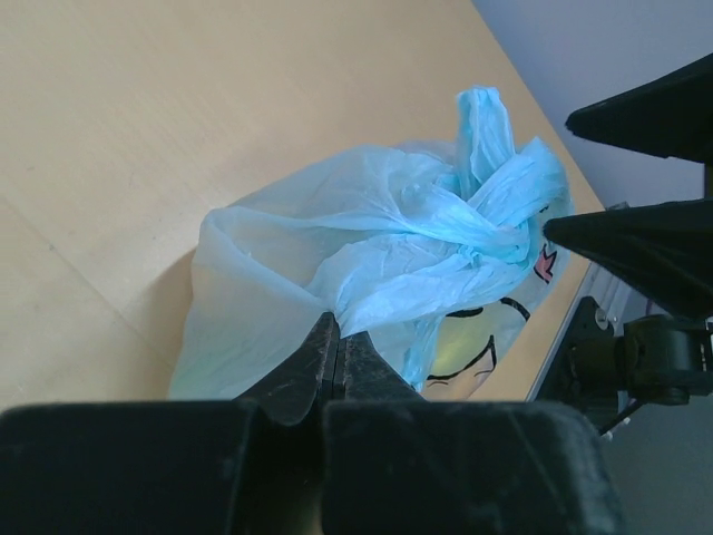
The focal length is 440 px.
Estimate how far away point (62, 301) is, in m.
0.269
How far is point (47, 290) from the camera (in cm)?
26.6
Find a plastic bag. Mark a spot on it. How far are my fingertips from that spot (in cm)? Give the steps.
Where the fingertips would meet: pixel (342, 321), depth ≈ 14.9 cm
Plastic bag: pixel (394, 239), depth ≈ 17.2 cm
Ahead = object depth − fingertip depth = 17.2 − 14.9 = 2.3 cm
Right of the fingertips ≈ 2.0 cm
Down from the fingertips ≈ -3.0 cm
Total distance = √(ahead² + right² + down²) = √(2.3² + 2.0² + (-3.0)²) = 4.3 cm
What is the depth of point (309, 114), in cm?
40.1
